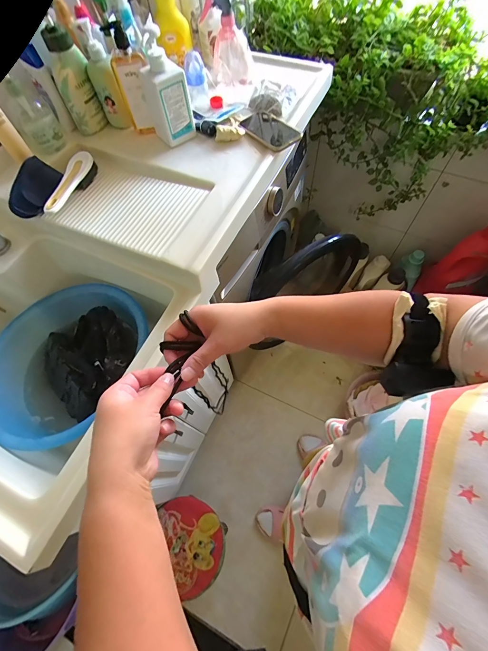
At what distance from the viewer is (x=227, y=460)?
1.26 metres

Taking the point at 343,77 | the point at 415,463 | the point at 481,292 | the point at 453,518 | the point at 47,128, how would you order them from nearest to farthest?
the point at 453,518 → the point at 415,463 → the point at 47,128 → the point at 343,77 → the point at 481,292

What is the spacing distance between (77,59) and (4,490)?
80.8 cm

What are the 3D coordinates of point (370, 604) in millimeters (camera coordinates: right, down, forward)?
(79, 174, 189)

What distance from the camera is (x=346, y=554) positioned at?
0.23 m

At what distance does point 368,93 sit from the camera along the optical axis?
857 mm

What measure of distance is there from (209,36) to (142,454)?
99.0cm

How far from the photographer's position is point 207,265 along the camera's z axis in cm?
55.8

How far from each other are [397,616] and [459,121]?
1256 millimetres

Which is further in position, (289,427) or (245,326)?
(289,427)

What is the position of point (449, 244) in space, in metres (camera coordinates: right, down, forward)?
(0.974, -0.383, 1.440)

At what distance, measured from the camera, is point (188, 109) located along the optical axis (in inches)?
25.68

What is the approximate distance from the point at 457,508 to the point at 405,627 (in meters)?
0.07

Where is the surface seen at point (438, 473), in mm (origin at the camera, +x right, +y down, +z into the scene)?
(131, 100, 205)

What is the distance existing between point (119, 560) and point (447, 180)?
4.741ft

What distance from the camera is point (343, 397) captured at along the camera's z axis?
1329 mm

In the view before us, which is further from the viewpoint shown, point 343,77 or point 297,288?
point 297,288

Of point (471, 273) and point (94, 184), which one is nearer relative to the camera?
point (94, 184)

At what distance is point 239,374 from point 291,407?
27.6 centimetres

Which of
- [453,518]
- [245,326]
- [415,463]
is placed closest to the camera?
[453,518]

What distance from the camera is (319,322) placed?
0.33 meters

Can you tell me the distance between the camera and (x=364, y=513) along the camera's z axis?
0.764 feet

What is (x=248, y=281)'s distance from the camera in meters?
0.96
